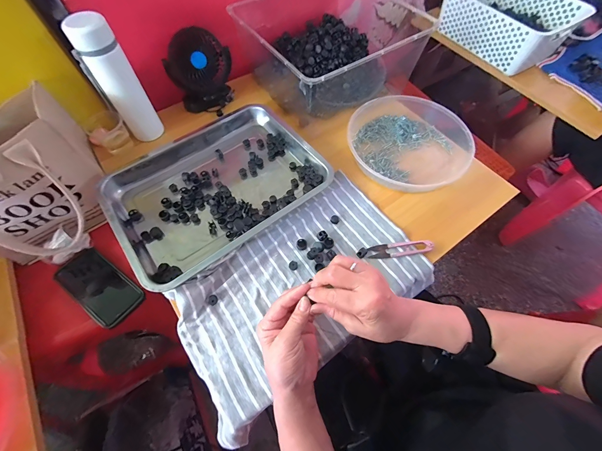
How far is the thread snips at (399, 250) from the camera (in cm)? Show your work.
Edges: (366, 254), (434, 245)
Actual span ≈ 11.0 cm
Apparent span = sqrt((434 - 366)^2 + (254 - 245)^2) = 69 px
Focal length ≈ 280 px
Distance = focal length * actual span / apparent span = 280 * 11.0 / 69 = 44.6 cm
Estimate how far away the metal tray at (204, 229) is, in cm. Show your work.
Edges: (121, 248), (313, 148)
Actual span ≈ 38.8 cm
Apparent span = sqrt((313 - 121)^2 + (248 - 148)^2) = 216 px
Distance = focal length * actual span / apparent span = 280 * 38.8 / 216 = 50.3 cm
